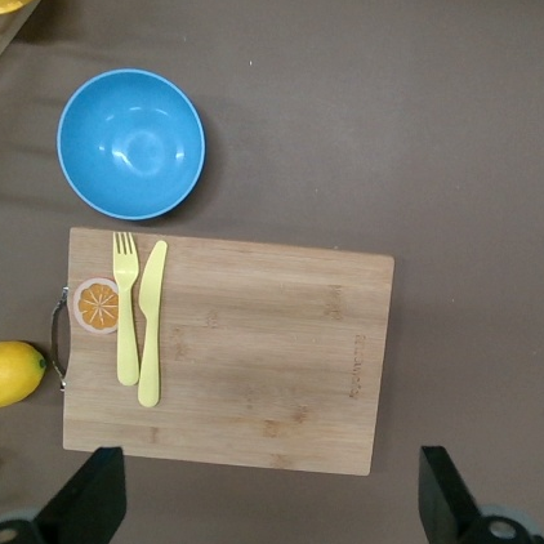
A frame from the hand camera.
Along the gripper's pointing direction, the cutting board at (x=272, y=330) lies ahead of the fingertips by 34.6 cm.
Pointing the fingers straight at the orange at (x=96, y=295) calls for a shift of 20.0 cm left and 0.5 cm up.
In the photo, the cutting board at (x=272, y=330) is found to the left of the gripper.
Only counting the approach direction, the orange at (x=96, y=295) is forward of the fingertip plane by 33.8 cm.
